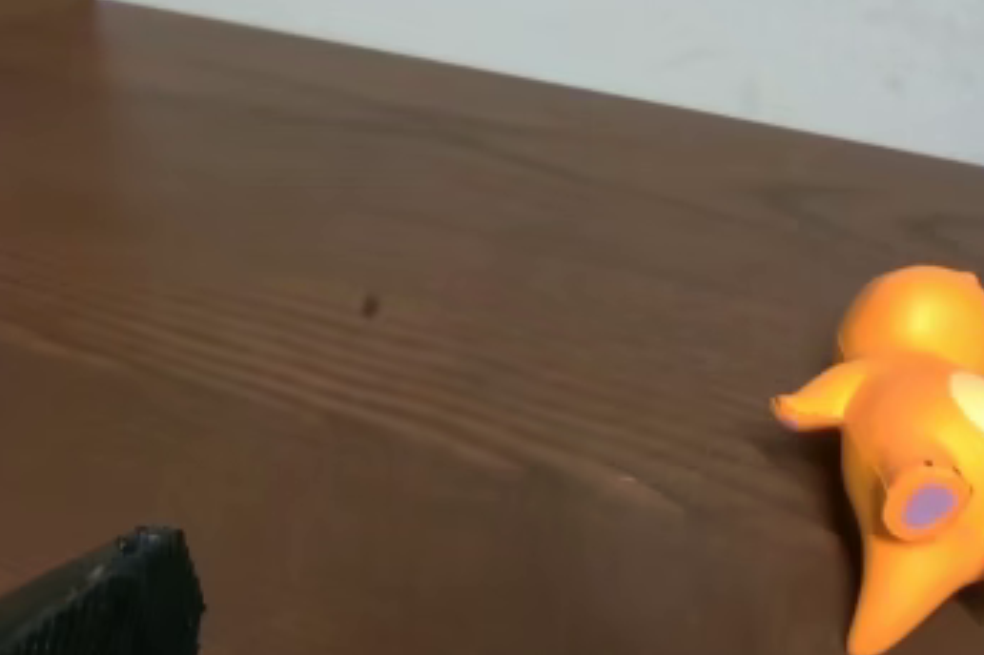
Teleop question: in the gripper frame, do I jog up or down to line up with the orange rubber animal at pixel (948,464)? Down.
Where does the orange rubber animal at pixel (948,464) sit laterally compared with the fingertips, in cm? Right: 9.5 cm.
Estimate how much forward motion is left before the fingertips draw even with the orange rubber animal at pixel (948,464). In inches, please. 5.6 in.
